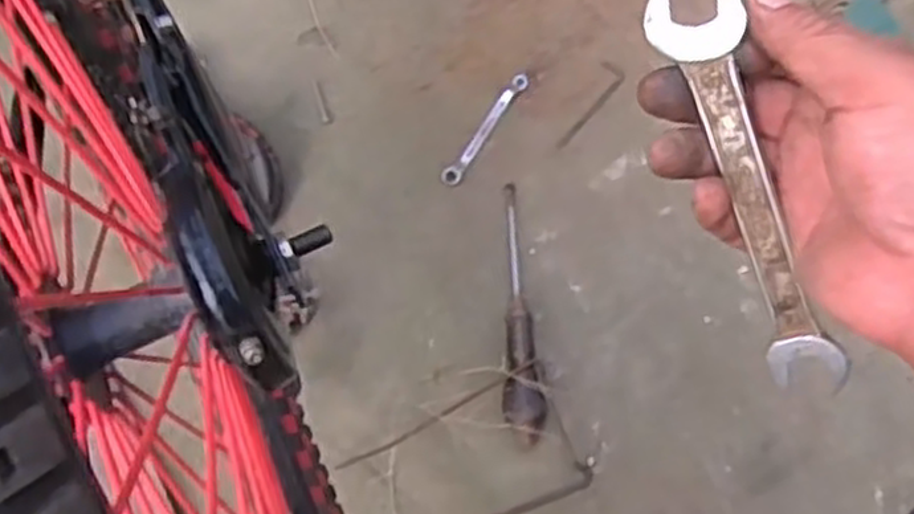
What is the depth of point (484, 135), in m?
0.901
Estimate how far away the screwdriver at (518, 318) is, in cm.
82.3
